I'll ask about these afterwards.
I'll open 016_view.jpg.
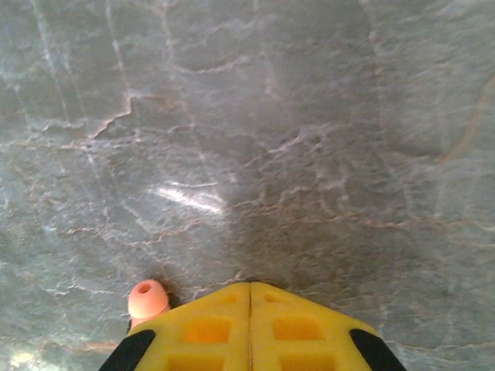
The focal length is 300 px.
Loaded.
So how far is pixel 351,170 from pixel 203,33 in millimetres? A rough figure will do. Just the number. 47
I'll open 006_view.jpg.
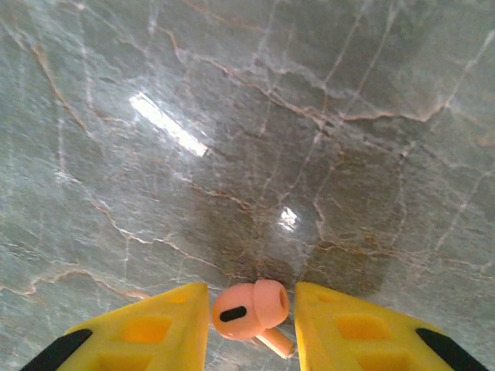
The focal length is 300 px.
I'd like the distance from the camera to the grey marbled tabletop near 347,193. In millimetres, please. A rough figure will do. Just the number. 72
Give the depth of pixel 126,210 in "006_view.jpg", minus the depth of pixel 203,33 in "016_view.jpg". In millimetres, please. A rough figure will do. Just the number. 23
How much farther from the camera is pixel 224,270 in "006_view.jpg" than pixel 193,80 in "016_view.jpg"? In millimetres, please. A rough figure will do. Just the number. 22
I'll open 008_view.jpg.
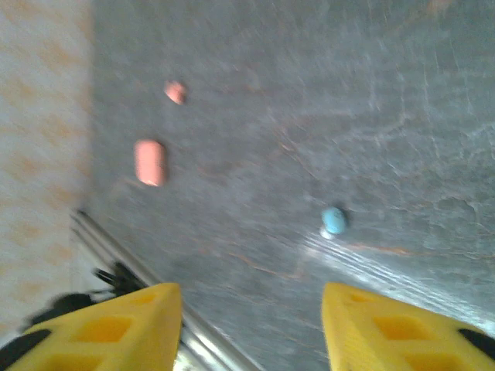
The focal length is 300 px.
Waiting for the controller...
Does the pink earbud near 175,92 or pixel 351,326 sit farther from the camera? pink earbud near 175,92
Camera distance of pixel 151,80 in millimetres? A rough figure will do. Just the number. 415
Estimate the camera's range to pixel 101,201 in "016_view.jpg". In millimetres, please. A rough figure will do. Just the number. 95
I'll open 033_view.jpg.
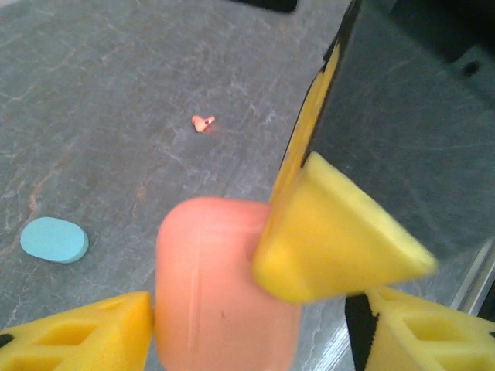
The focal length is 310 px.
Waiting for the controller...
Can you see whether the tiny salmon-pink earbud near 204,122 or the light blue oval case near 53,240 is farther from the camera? tiny salmon-pink earbud
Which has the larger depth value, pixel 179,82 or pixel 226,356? pixel 179,82
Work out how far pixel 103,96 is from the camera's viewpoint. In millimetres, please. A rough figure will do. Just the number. 397
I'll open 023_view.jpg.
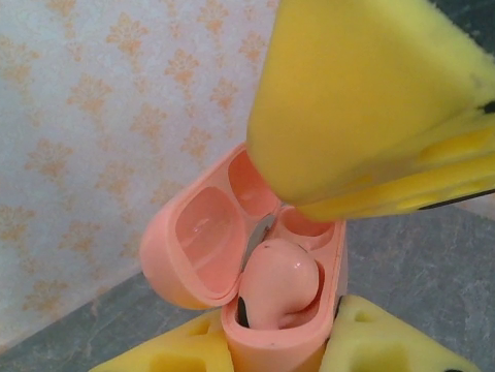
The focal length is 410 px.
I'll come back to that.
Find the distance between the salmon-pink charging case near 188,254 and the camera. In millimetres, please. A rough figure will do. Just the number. 76
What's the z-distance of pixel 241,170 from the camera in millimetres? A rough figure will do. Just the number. 111
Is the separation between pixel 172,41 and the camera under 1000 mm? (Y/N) Y
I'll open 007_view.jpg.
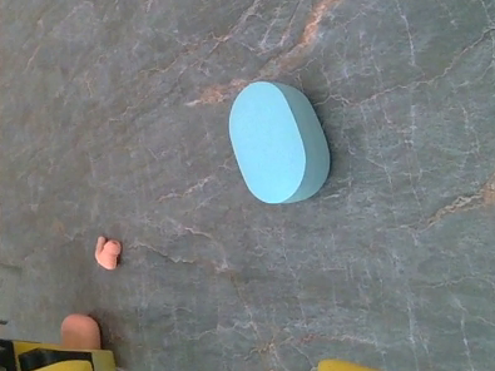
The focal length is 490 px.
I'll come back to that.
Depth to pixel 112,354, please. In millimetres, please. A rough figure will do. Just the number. 382
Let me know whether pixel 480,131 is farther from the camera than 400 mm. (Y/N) N
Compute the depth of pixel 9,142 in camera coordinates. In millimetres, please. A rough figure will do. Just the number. 531
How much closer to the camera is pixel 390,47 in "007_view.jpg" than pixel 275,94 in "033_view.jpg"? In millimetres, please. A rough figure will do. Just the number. 238
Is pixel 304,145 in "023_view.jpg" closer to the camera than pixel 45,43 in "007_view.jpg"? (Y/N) Y
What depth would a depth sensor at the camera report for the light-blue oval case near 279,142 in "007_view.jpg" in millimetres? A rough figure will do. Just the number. 225
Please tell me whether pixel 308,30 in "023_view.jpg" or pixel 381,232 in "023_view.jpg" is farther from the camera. pixel 381,232 in "023_view.jpg"
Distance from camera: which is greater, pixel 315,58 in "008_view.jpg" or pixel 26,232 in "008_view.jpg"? pixel 26,232 in "008_view.jpg"
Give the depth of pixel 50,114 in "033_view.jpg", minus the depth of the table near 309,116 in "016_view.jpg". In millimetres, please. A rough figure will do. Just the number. 305
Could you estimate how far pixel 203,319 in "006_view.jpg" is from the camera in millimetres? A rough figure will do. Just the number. 82
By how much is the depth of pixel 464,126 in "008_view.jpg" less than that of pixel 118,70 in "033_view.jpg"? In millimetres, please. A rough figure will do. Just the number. 230
